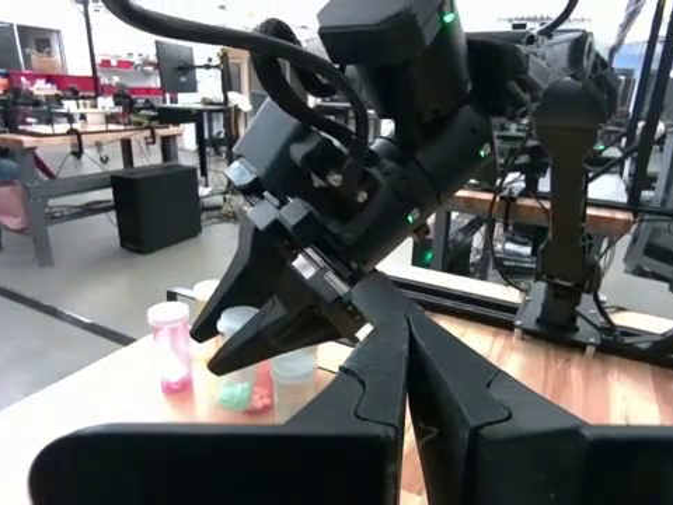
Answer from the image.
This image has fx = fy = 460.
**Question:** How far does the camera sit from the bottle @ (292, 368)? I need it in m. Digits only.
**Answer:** 0.261

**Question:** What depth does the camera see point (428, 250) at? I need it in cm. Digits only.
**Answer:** 199.4

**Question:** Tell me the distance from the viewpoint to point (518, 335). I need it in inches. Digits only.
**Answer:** 27.3

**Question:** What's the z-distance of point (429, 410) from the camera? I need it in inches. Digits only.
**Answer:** 3.1

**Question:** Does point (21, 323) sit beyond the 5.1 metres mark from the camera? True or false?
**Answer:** false

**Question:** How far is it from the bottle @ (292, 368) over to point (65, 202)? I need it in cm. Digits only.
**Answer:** 393.6

